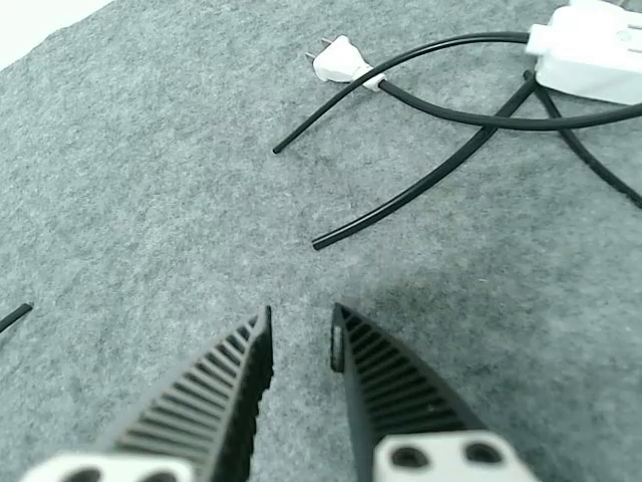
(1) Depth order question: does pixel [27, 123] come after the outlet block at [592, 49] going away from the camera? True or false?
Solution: True
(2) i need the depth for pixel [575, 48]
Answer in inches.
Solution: Close to 6.6 in.
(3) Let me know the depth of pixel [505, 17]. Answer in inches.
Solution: It's roughly 7.7 in from the lens.
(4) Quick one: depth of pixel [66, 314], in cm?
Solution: It's about 20.7 cm away.
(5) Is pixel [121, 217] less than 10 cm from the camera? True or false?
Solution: False
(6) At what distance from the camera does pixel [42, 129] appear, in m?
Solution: It's roughly 0.266 m from the lens.
